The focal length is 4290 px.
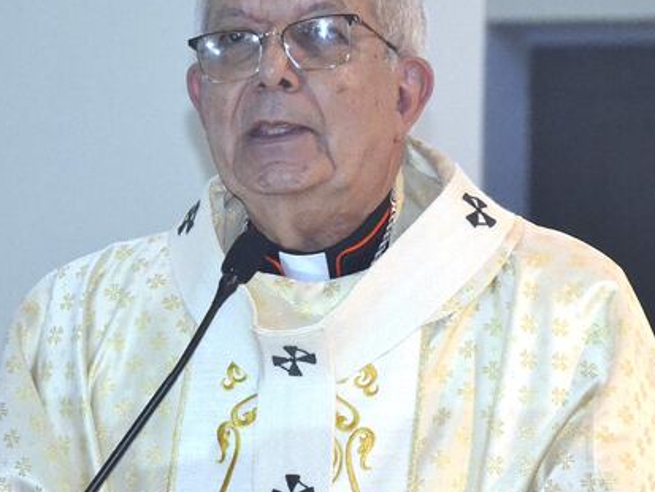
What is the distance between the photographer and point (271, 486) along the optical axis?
261 inches

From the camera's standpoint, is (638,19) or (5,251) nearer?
(5,251)

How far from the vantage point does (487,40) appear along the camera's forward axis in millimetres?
13998

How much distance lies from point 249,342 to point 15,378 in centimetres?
39

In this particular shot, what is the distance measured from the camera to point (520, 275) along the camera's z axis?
22.4 feet

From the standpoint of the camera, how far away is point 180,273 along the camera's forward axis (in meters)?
7.11

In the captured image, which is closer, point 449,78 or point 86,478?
point 86,478

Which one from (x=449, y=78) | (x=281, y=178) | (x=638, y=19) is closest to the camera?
(x=281, y=178)

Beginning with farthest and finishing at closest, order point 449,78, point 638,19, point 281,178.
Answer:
point 638,19 → point 449,78 → point 281,178

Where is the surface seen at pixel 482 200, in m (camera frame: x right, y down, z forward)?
(0.25, -0.07, 6.98)

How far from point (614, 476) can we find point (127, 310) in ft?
4.26

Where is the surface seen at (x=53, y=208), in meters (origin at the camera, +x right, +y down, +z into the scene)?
(-0.61, -0.08, 9.61)

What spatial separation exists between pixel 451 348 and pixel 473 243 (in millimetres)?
195

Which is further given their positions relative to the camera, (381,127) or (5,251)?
(5,251)

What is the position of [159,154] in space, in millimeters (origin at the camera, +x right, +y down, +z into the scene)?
(-372, -202, 9496)

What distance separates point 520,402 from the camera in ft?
21.4

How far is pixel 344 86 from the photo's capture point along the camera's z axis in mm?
6612

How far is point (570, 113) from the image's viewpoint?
47.5 feet

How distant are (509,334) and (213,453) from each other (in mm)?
520

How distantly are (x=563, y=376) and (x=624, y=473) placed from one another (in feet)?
1.38

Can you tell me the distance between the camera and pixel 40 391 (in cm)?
698

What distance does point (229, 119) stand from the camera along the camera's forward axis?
663cm

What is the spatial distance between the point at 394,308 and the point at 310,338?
0.15 meters
